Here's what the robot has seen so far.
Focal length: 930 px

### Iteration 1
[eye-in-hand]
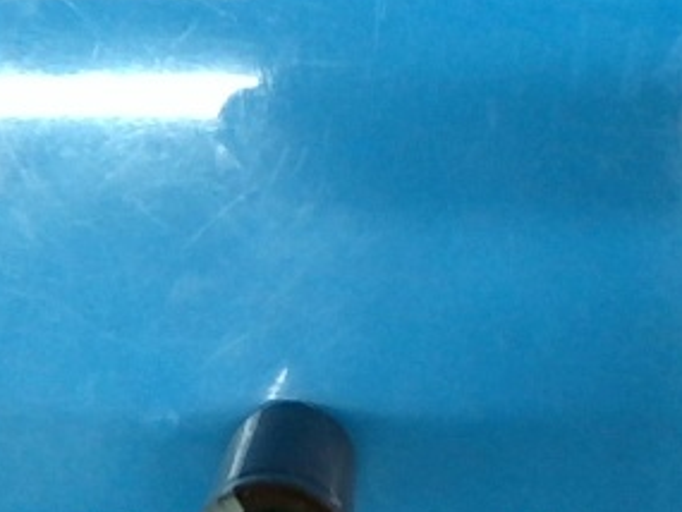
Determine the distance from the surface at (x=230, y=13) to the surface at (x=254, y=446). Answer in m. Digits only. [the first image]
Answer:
0.091

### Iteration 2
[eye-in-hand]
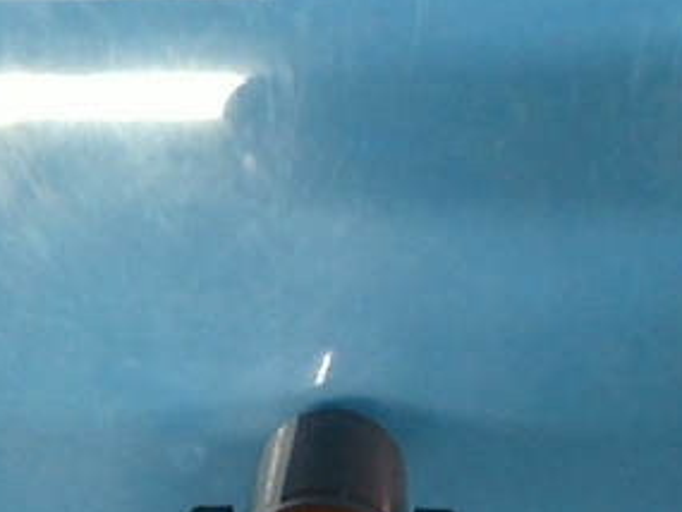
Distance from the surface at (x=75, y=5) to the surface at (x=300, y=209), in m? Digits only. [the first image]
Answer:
0.065
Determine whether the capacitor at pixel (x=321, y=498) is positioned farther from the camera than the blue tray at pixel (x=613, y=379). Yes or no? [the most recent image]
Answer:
No
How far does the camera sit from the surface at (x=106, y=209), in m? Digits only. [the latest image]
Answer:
0.192
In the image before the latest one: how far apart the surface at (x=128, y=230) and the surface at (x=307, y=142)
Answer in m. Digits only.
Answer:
0.045
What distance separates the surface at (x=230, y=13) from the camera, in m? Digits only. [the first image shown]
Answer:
0.200
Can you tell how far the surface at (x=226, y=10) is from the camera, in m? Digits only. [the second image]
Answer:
0.184
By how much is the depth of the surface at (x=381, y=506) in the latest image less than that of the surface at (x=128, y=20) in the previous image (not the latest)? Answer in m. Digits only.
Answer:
0.048
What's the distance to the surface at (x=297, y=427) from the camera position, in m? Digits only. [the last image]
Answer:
0.183
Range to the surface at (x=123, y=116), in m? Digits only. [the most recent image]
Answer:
0.189
